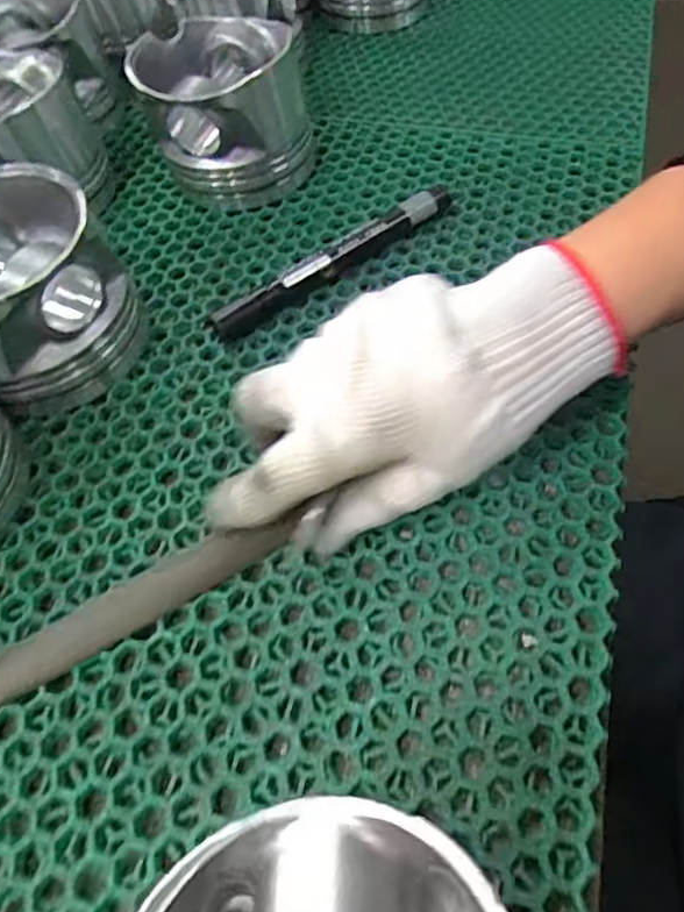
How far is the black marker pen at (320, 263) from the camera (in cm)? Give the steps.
Opposite edges: (215, 332), (450, 195)
True size parallel to the image plane ≈ 14.1 cm
Size in the image = √((450 - 215)² + (332 - 195)²) = 272 px
Focal length ≈ 660 px
Depth = focal length · true size / size in the image = 660 · 14.1 / 272 = 34.2 cm
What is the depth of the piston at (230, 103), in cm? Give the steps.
Opposite edges: (221, 17), (221, 210)
True size parallel to the image plane ≈ 11.1 cm
Size in the image = 210 - 17 = 193 px
Depth = focal length · true size / size in the image = 660 · 11.1 / 193 = 38.0 cm
